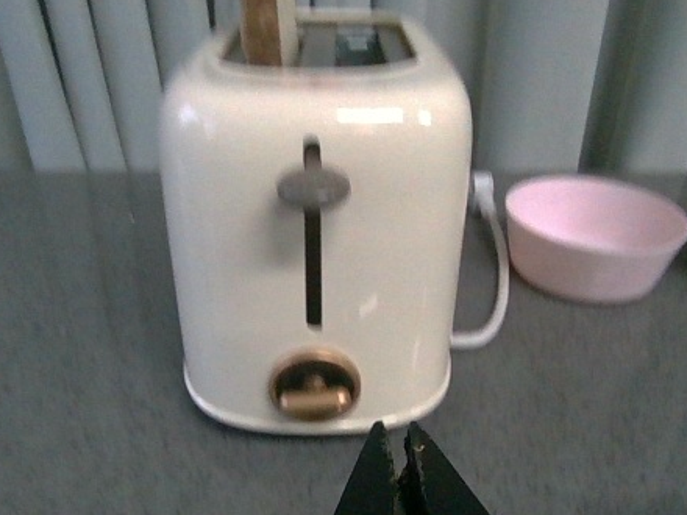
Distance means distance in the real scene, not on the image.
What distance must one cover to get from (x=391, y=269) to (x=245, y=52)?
123mm

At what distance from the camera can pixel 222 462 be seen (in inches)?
11.07

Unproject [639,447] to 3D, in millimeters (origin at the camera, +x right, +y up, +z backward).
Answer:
(142, -91, -296)

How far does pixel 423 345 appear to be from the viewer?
0.27m

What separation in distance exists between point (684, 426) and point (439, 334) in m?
0.14

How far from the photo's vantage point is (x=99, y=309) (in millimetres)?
394

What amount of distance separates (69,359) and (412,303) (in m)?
0.21

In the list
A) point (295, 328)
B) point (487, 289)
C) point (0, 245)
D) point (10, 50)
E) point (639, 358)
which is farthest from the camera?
point (10, 50)

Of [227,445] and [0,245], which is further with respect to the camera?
[0,245]

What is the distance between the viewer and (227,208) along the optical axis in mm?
229

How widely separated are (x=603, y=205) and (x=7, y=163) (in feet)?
1.81

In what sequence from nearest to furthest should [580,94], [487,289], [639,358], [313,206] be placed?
[313,206], [639,358], [487,289], [580,94]

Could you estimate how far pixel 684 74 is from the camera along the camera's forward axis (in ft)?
1.91

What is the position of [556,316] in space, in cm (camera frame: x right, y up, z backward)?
(13.5, -3.7, -39.6)

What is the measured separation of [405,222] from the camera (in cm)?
23.6

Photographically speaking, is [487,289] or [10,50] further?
[10,50]

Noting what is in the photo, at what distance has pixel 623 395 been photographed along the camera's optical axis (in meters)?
0.33

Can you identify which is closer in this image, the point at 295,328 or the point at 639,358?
the point at 295,328

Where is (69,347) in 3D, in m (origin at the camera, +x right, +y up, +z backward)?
(-0.161, -0.053, -0.358)

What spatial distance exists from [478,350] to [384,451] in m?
0.29

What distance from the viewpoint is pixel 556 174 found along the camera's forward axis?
626 mm

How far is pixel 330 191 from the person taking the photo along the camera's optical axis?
7.77 inches
